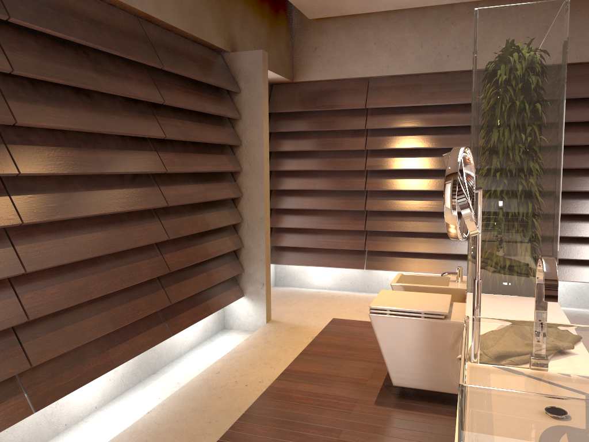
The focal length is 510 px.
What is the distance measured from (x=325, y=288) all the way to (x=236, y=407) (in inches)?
109

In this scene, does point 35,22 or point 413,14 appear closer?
point 35,22

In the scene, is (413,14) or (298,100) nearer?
(413,14)

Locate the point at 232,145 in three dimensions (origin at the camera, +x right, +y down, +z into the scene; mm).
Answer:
(-459, -561, 3783)

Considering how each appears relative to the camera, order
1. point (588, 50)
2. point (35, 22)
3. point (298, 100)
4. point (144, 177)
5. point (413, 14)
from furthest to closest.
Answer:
point (298, 100) → point (413, 14) → point (588, 50) → point (144, 177) → point (35, 22)

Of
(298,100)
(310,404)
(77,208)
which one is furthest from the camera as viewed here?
(298,100)

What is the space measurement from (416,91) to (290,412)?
322cm

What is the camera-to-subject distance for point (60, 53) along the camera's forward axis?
86.4 inches

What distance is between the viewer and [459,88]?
4.48 meters

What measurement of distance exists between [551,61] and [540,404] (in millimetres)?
1685

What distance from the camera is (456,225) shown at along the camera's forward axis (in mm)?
944

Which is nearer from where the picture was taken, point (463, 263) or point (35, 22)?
point (35, 22)

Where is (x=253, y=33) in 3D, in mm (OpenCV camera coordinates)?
(-329, -1496, 4077)

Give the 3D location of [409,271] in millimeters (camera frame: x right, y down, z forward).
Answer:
(1061, 471, 4718)

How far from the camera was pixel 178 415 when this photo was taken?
7.93 ft

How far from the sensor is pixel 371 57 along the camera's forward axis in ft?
15.5

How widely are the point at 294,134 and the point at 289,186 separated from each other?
0.51 meters

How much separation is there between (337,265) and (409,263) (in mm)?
690

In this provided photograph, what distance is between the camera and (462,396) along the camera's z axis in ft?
2.67

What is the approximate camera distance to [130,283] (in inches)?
101

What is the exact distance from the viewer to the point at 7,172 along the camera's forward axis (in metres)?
1.88

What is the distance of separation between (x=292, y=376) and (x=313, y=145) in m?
2.63

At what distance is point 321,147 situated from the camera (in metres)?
4.89
